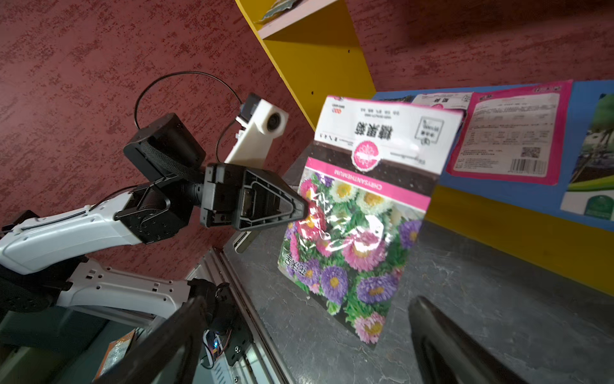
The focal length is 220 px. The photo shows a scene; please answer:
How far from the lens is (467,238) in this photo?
0.385m

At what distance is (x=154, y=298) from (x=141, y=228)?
0.656ft

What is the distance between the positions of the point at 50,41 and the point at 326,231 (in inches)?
28.78

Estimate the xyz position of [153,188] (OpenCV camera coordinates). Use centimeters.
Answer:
(-20.4, 0.1, 29.4)

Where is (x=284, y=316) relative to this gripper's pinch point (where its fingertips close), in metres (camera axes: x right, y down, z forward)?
(-0.043, 0.222, 0.394)

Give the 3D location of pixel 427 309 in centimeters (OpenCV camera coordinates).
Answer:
(4.9, 4.4, 8.4)

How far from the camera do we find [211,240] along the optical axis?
31.90 inches

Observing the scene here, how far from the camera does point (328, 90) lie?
1.535 ft

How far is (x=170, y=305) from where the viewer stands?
16.70 inches

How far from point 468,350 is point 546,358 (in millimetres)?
356

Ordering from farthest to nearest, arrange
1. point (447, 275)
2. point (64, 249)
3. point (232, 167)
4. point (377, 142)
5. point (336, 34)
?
point (336, 34) > point (447, 275) > point (64, 249) > point (232, 167) > point (377, 142)

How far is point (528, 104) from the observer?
31.0 cm

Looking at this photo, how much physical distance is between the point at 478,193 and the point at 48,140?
878 mm

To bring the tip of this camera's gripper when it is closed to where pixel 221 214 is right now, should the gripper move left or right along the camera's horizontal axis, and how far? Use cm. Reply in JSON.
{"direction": "left", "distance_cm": 9.0}

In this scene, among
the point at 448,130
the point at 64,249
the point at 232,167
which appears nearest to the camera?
the point at 448,130

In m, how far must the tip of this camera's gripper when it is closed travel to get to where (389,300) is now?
0.074

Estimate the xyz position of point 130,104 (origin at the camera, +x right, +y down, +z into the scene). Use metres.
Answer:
(-0.467, -0.211, 0.580)

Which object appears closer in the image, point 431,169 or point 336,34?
point 431,169

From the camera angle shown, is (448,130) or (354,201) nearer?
(448,130)

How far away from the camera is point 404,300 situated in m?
0.383

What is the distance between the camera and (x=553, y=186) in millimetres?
244

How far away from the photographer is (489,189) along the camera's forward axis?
279 millimetres

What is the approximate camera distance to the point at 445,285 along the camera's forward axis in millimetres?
363

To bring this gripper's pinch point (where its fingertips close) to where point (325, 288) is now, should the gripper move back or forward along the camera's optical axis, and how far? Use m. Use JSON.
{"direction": "forward", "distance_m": 0.092}

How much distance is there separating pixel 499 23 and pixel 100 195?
1004 millimetres

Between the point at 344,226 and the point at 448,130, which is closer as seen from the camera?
the point at 448,130

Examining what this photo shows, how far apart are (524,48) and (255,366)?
80.5cm
